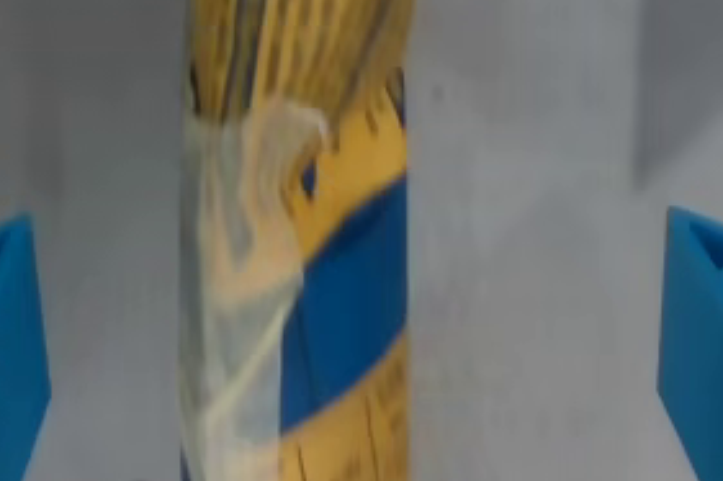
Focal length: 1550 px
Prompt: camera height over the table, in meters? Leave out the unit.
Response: 0.20

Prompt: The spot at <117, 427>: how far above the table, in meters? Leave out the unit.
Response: 0.00

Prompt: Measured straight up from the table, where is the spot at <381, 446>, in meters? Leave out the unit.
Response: 0.02

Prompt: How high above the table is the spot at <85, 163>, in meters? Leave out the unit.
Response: 0.00

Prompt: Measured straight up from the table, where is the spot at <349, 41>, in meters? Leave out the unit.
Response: 0.03

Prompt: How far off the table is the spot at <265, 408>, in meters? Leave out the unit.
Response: 0.04

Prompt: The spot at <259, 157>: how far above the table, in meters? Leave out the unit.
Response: 0.03

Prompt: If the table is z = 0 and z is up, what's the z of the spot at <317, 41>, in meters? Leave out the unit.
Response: 0.04

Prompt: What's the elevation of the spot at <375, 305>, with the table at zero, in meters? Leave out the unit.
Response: 0.02

